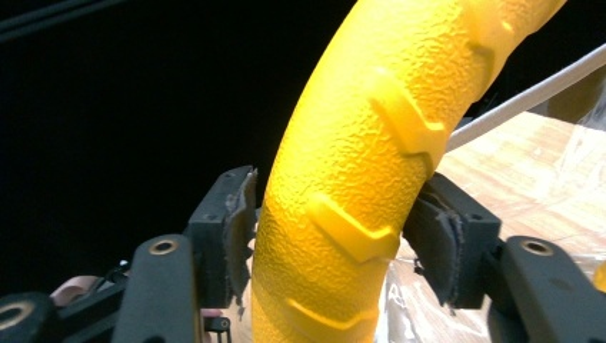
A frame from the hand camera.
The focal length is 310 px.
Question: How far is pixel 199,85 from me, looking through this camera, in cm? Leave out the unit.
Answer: 97.9

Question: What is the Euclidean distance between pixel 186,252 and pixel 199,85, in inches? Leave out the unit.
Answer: 39.5

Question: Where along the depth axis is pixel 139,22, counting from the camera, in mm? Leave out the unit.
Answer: 853

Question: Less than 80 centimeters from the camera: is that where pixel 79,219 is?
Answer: No

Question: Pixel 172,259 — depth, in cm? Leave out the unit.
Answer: 6.5

